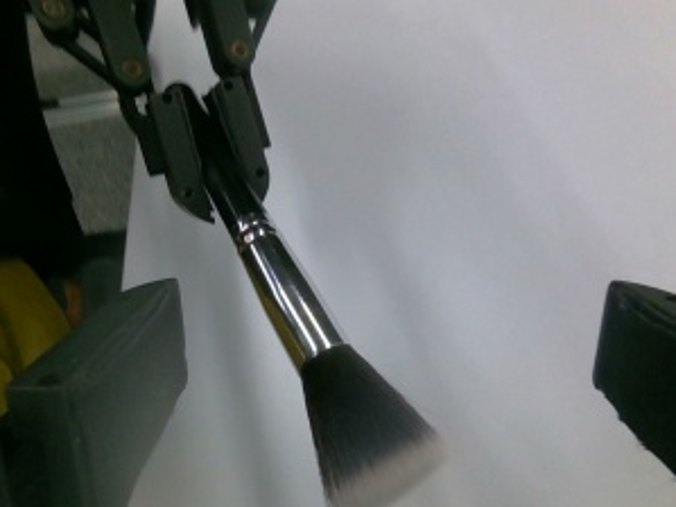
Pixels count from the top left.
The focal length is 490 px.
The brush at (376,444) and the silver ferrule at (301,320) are 3.4 centimeters apart.
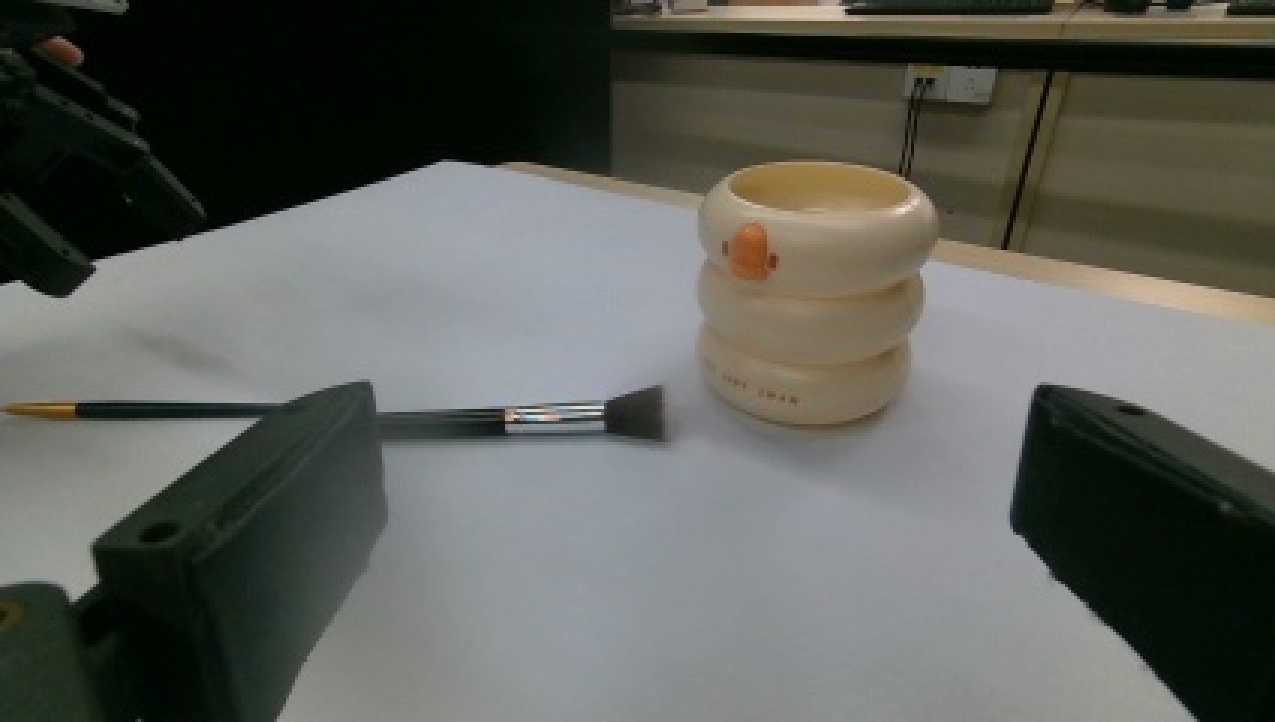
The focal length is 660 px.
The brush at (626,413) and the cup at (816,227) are 11.3 centimeters apart.
